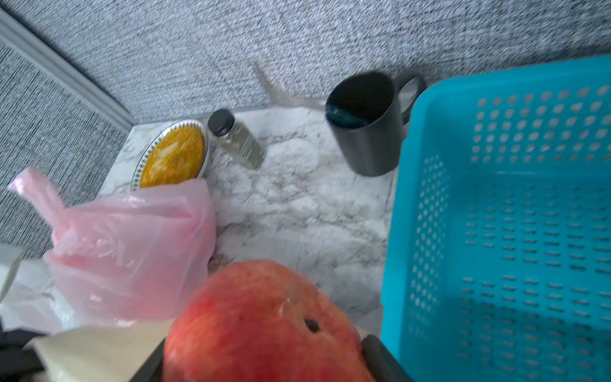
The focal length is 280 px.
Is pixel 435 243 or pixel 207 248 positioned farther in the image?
pixel 207 248

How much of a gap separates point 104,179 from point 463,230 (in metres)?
0.87

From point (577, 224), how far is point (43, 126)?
3.185ft

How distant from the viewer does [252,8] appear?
0.42m

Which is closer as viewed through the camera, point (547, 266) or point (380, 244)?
point (547, 266)

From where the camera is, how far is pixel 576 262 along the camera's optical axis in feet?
0.89

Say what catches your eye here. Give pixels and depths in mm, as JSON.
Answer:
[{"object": "red apple", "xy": [271, 368], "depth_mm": 63}, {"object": "turquoise basket", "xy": [528, 256], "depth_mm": 283}]

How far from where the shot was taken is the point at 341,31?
417 millimetres

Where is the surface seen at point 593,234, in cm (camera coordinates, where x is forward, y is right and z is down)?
(27.6, 24.9, 3.6)

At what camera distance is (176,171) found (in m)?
0.48

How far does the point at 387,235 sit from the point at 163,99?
0.62 metres

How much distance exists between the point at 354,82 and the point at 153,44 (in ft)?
1.44

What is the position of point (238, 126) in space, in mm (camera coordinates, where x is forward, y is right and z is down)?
(415, -104, -91)

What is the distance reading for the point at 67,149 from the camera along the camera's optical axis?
25.96 inches

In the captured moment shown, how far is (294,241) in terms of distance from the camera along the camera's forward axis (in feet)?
1.29

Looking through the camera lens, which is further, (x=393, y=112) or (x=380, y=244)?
(x=380, y=244)

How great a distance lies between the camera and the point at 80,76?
645mm

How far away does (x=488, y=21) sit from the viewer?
1.188ft
